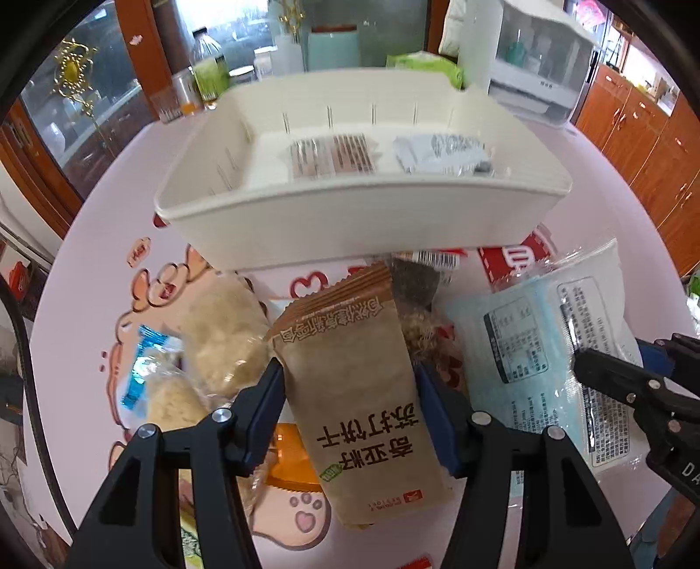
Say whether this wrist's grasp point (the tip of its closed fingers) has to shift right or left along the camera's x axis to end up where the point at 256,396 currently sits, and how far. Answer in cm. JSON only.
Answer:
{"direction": "left", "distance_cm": 3.2}

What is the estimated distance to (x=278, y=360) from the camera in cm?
11.1

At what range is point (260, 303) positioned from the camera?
201mm

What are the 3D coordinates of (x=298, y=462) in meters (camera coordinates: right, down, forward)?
(-0.030, 0.099, 0.136)

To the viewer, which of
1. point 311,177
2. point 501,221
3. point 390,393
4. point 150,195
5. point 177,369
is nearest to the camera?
point 390,393

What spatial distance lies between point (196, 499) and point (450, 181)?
0.590 feet

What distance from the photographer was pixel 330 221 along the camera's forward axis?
169 millimetres

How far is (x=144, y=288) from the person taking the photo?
215 millimetres

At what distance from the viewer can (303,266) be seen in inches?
8.57

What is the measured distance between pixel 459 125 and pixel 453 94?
0.156 feet

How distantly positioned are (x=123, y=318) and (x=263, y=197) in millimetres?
203

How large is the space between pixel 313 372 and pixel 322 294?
3.4cm

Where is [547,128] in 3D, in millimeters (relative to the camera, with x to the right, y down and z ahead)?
(432, -364, 374)

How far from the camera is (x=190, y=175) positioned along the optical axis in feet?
0.59

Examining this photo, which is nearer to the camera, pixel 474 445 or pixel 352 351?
pixel 474 445

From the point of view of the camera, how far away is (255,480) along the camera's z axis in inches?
4.93

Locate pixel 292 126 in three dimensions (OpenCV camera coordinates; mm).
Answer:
(-76, -233, 311)

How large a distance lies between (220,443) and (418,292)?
154mm

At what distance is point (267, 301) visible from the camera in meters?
0.20

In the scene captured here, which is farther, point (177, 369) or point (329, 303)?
point (177, 369)

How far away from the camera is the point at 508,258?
8.58 inches

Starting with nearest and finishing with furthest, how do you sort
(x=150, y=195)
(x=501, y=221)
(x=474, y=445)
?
1. (x=474, y=445)
2. (x=501, y=221)
3. (x=150, y=195)

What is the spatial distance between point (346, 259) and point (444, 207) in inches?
3.56

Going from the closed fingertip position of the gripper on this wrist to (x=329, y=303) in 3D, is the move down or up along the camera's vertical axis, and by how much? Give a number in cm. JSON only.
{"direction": "up", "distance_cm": 3.2}

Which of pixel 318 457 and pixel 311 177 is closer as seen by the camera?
pixel 318 457

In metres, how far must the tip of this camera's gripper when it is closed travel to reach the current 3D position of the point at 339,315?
0.03

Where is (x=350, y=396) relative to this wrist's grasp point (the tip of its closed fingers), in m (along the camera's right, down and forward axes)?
(0.001, 0.007, -0.023)
